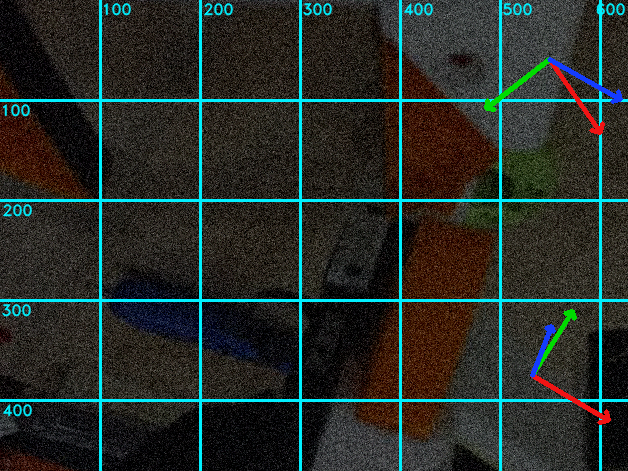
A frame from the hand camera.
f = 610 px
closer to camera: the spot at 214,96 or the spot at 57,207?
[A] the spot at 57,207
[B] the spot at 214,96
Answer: B
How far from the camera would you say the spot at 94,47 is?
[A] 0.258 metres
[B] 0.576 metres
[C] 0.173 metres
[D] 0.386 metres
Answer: D
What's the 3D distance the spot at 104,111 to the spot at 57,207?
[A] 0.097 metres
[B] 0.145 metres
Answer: B
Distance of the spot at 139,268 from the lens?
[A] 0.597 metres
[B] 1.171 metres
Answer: A
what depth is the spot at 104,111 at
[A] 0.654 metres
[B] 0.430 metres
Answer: B
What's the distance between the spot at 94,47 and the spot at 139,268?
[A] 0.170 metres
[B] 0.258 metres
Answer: B
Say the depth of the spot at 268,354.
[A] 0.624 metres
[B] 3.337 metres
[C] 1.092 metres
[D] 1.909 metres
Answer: A
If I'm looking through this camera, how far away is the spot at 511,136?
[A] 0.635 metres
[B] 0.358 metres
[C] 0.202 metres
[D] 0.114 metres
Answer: D
